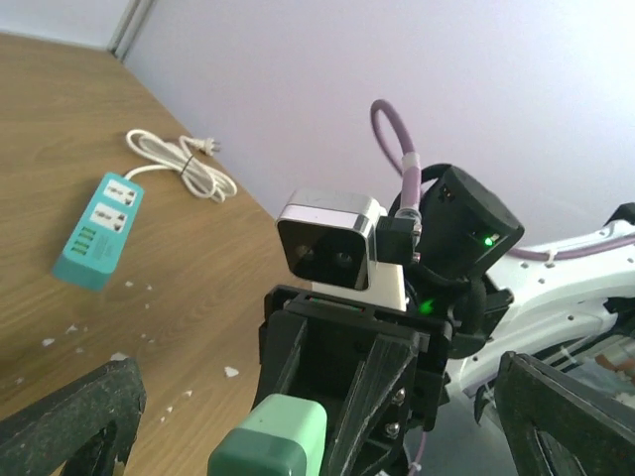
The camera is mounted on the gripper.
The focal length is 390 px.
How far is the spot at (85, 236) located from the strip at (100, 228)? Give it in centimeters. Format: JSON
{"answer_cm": 2.1}

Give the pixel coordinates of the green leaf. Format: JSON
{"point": null}

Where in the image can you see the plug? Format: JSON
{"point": [270, 447]}

